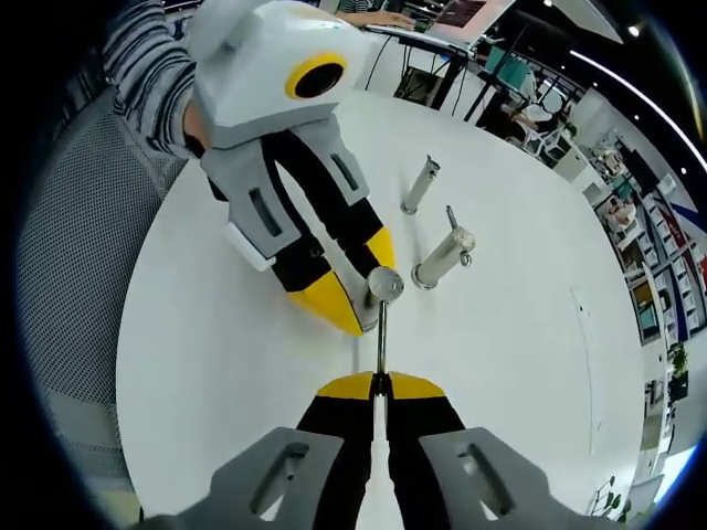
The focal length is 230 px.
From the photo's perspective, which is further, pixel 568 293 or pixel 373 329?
pixel 568 293

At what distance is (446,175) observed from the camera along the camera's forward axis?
0.297 meters

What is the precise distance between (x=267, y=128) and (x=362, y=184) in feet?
0.219

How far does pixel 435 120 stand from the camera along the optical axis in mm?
392

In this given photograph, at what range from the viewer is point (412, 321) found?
18.3 centimetres

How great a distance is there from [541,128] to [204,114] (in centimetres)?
259.3

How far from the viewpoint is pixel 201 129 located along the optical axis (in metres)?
0.078

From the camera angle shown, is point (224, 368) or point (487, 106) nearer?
point (224, 368)

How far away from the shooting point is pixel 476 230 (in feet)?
0.845

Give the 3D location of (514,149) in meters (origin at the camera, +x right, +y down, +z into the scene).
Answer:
(0.396, -0.325, 0.478)

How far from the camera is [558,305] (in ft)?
0.807

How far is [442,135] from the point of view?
0.363 metres

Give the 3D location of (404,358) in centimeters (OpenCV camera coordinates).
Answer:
(2.8, 6.8, 16.7)

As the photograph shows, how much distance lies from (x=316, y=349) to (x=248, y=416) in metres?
0.072

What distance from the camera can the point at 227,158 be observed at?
0.280ft

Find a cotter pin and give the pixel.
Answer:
(381, 337)

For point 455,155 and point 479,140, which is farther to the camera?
point 479,140

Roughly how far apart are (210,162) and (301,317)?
0.119m
